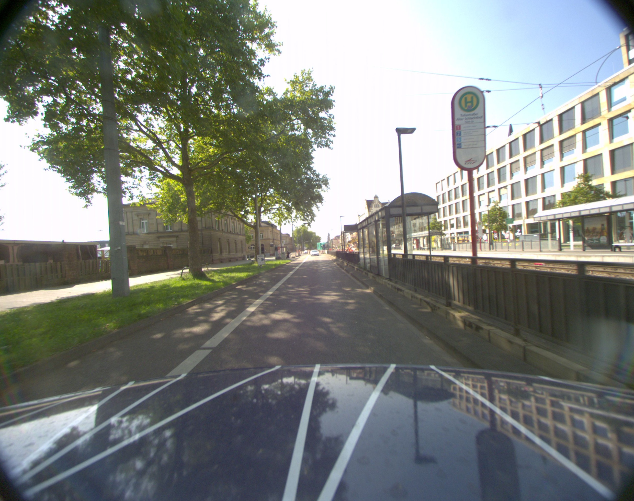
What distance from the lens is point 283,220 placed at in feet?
120

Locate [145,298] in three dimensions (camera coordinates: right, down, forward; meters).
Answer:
(-6.31, 1.67, 8.15)

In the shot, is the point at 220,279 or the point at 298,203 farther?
the point at 298,203

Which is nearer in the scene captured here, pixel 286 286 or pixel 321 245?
pixel 286 286

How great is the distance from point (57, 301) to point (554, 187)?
52.8 metres

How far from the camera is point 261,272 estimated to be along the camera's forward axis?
51.2 ft

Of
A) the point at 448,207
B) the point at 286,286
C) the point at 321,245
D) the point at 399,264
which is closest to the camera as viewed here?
the point at 399,264

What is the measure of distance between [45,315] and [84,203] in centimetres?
1131

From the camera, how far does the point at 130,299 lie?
325 inches

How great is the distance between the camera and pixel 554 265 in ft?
37.9

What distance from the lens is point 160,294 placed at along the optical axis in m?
8.95

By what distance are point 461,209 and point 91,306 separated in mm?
64297

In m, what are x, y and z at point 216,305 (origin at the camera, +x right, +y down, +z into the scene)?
(-3.22, 1.66, 7.04)

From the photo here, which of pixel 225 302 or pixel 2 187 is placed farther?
pixel 2 187

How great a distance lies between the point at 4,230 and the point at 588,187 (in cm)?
5749

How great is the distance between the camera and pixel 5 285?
1116cm

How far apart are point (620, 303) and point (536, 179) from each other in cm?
4527

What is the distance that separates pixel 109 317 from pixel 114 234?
13.1ft

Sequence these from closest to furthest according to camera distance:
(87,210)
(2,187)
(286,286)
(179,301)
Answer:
(179,301)
(286,286)
(87,210)
(2,187)

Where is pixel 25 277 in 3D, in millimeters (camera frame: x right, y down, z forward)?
(-15705, 1296, 11938)

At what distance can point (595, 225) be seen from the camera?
1379 centimetres

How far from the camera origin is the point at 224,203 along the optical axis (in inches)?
922

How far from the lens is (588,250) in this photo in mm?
14231
